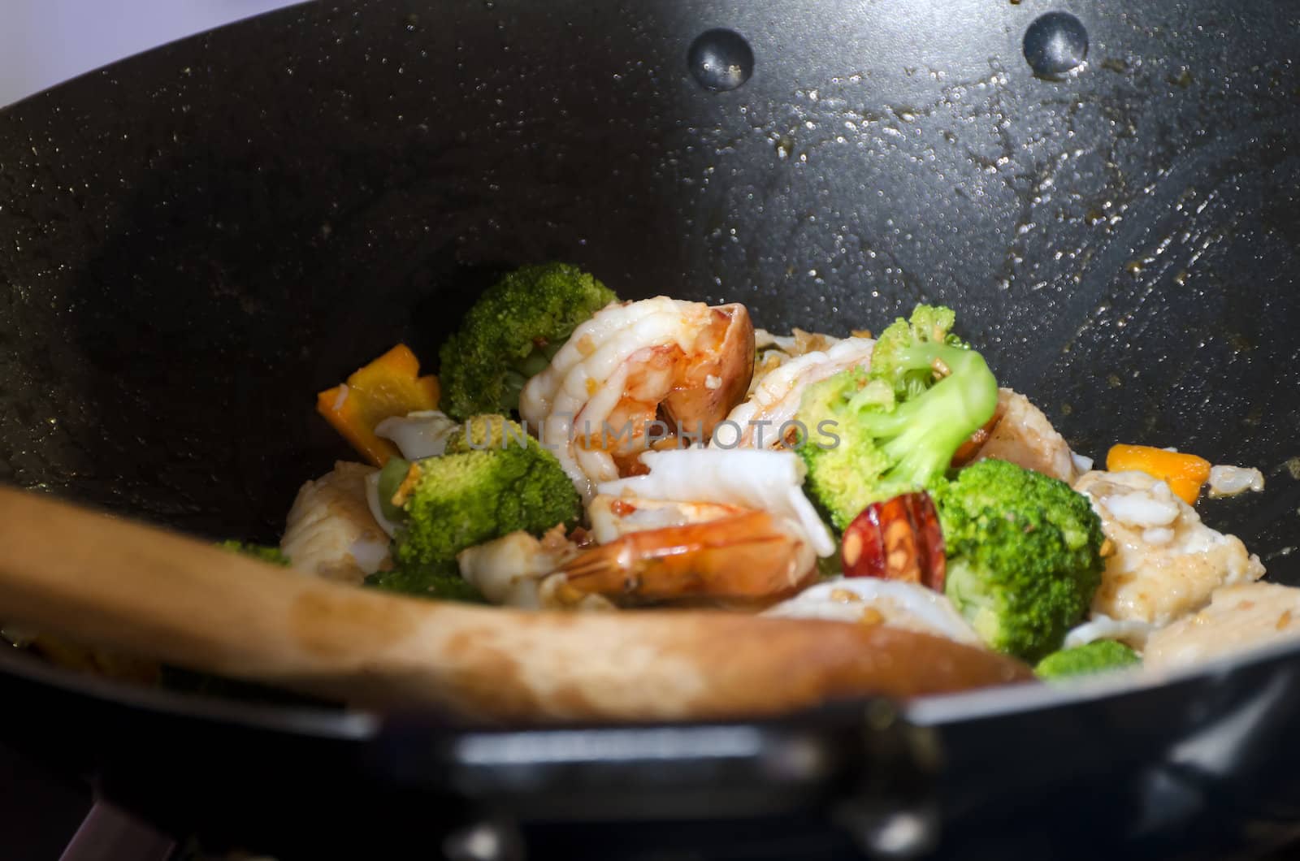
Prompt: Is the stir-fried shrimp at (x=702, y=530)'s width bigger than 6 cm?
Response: No.

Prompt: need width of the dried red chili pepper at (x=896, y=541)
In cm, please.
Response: That'd be about 2.2 cm.

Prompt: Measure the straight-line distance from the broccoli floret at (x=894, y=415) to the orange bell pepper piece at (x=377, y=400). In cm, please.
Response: That's roughly 12.8 cm.

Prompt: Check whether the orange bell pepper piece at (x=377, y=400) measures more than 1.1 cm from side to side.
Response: Yes.

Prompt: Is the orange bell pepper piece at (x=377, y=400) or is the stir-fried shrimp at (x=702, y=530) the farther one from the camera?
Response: The orange bell pepper piece is the more distant one.

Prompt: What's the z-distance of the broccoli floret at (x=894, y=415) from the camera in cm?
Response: Maybe 35.4 cm.

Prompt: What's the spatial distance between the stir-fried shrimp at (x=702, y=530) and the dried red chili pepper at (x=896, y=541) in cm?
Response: It's about 4.2 cm.

